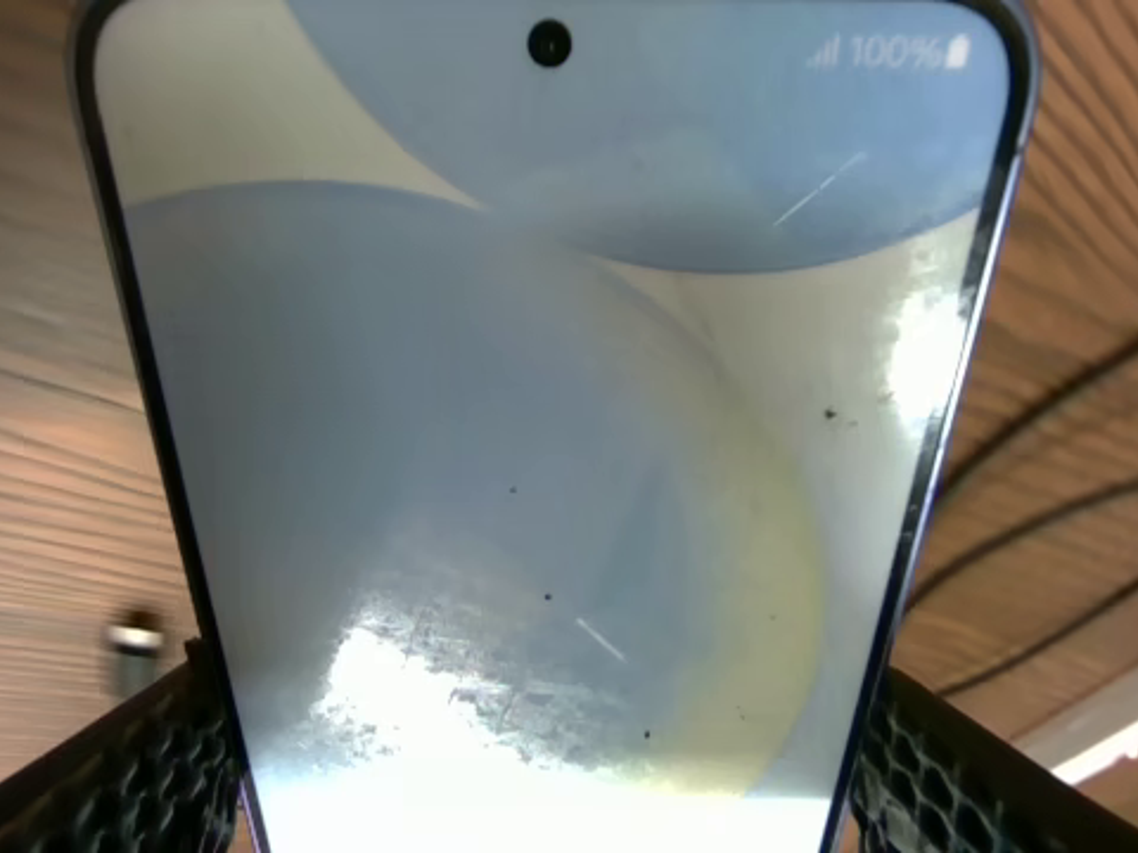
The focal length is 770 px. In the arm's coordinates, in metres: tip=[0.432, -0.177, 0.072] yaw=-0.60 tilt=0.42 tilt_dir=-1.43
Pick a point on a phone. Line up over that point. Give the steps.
Phone: at (551, 249)
Going straight down, the gripper lands at: (549, 700)
Gap right in the picture: about 0.003 m
Gap up in the picture: about 0.056 m
Picture right, in the arm's axes = (cos(yaw), sin(yaw)) = (cos(-0.60), sin(-0.60)) = (0.825, -0.565)
Picture up, in the arm's axes = (-sin(yaw), cos(yaw)) = (0.565, 0.825)
Move = gap right * picture right + gap up * picture up = 0.003 * (0.825, -0.565) + 0.056 * (0.565, 0.825) = (0.034, 0.045) m
Target = tip + move = (0.432, -0.177) + (0.034, 0.045) = (0.466, -0.132) m
Length of the move = sqrt(0.034^2 + 0.045^2) = 0.056 m
Lined up to begin with (within 0.02 m)? 0.056 >= 0.02, so no
